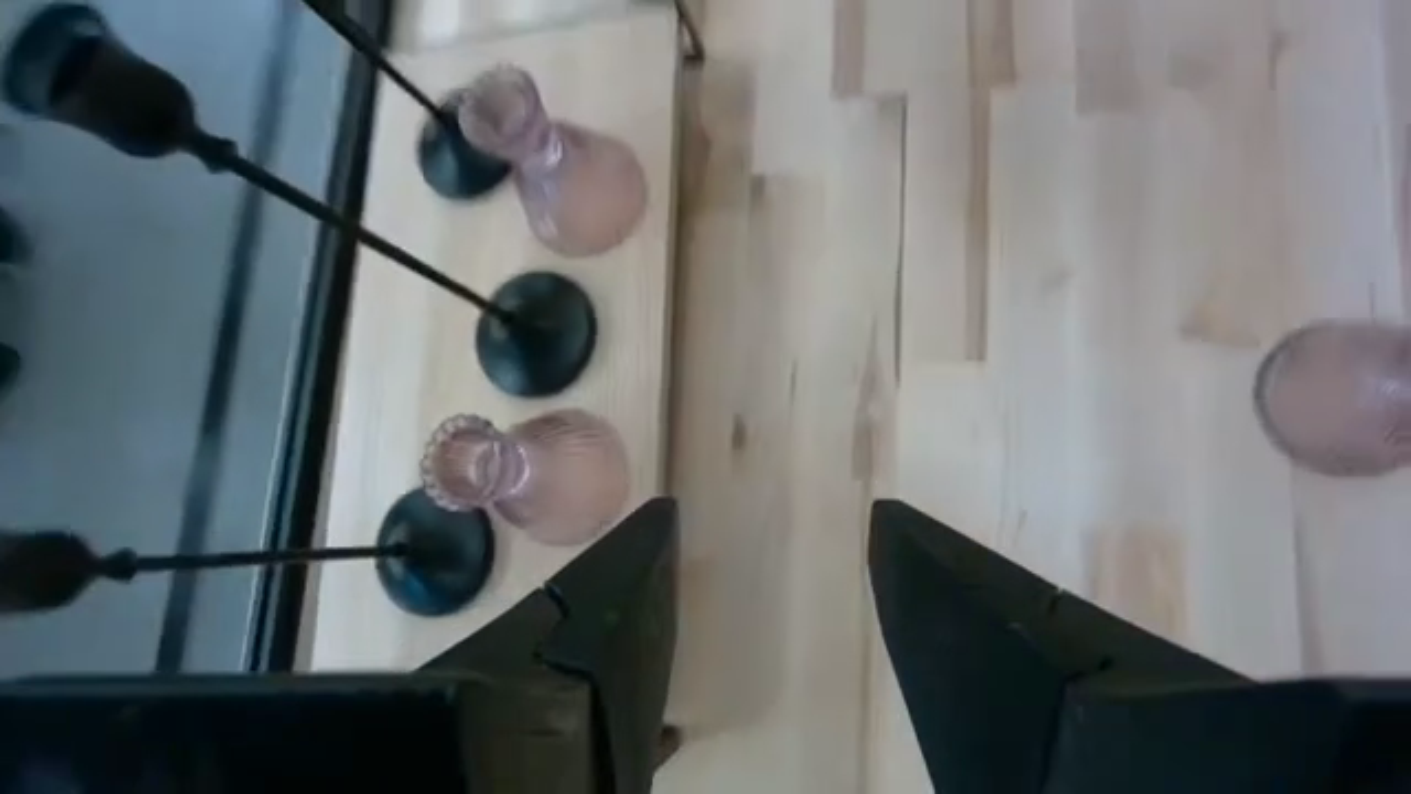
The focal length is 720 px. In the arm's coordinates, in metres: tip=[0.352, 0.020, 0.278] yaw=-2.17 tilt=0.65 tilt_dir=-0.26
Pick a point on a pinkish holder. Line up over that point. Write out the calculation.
Pinkish holder: pixel (532, 468)
Spot straight below the gripper: (866, 570)
Error right in the image ~ -0.141 m
Error up in the image ~ 0.044 m
Image right, in the arm's axes = (cos(yaw), sin(yaw)) = (cos(-2.17), sin(-2.17)) = (-0.564, -0.826)
Image up, in the arm's axes = (-sin(yaw), cos(yaw)) = (0.826, -0.564)
Move = error right * image right + error up * image up = -0.141 * (-0.564, -0.826) + 0.044 * (0.826, -0.564) = (0.116, 0.092) m
Goal = tip + move = (0.352, 0.020) + (0.116, 0.092) = (0.468, 0.112) m
Length of the move = sqrt(0.116**2 + 0.092**2) = 0.148 m
Lined up to begin with (within 0.02 m)? 0.148 >= 0.02, so no
